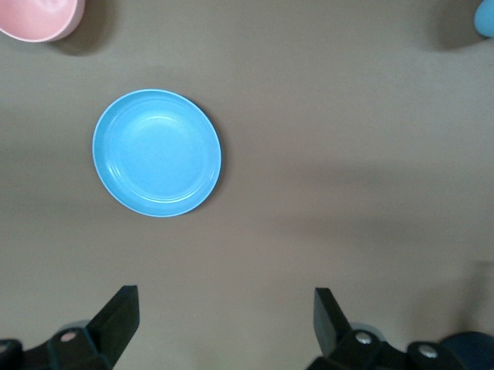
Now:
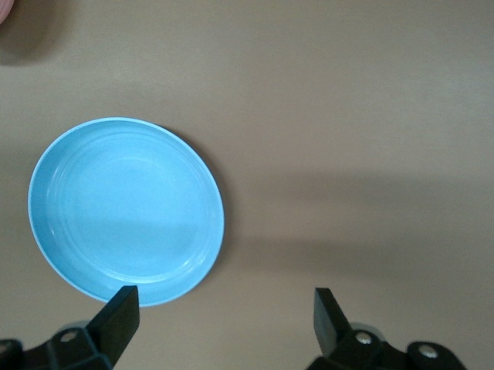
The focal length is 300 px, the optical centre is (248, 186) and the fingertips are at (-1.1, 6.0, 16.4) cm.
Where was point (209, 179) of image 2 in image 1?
[210, 130]
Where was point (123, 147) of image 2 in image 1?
[153, 110]
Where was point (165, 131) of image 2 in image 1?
[181, 97]
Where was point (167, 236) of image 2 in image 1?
[182, 170]
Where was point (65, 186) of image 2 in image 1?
[115, 137]
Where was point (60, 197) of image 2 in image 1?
[112, 144]
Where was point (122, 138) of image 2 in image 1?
[152, 103]
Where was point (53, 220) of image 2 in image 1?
[108, 159]
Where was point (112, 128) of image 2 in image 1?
[146, 96]
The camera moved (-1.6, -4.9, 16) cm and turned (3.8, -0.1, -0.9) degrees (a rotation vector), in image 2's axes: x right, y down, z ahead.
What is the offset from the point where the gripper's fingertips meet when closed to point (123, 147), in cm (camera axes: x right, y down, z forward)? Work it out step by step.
Match in image 1: (153, 110)
Lens distortion: small
Without the rotation = (153, 110) rotated by (-3.8, 0.1, 0.9) degrees = (156, 129)
Parallax in x = 156 - 123 = 33 px
Pixels from centre = 156 - 248 = -92 px
Depth = (focal length * move right - pixels from centre * move ahead) / parallax = (300 * (-1.6) - (-92) * 16) / 33 = (-480 - (-1472)) / 33 = 992 / 33 = 30.1 cm
Right of the camera ~ -12.7 cm
Down from the camera ~ -3.9 cm
Offset = (right, down, depth) - fingertips = (-12.7, -3.9, 30.1) - (-1.1, 6.0, 16.4) = (-11.6, -9.9, 13.7) cm
Would the fingertips close on that exact spot? no
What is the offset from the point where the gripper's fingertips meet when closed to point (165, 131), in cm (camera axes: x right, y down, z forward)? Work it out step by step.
Match in image 1: (181, 97)
Lens distortion: small
Without the rotation = (181, 97) rotated by (-3.8, 0.1, 0.9) degrees = (184, 117)
Parallax in x = 184 - 165 = 19 px
Pixels from centre = 184 - 248 = -64 px
Depth = (focal length * move right - pixels from centre * move ahead) / parallax = (300 * (-1.6) - (-64) * 16) / 19 = (-480 - (-1024)) / 19 = 544 / 19 = 28.6 cm
Right of the camera = (x - centre x) * depth / focal length = (165 - 248) * 28.6 / 300 = -7.9 cm
Down from the camera = (y - centre y) * depth / focal length = (131 - 186) * 28.6 / 300 = -5.2 cm
Offset = (right, down, depth) - fingertips = (-7.9, -5.2, 28.6) - (-1.1, 6.0, 16.4) = (-6.8, -11.2, 12.2) cm
Would the fingertips close on that exact spot? no
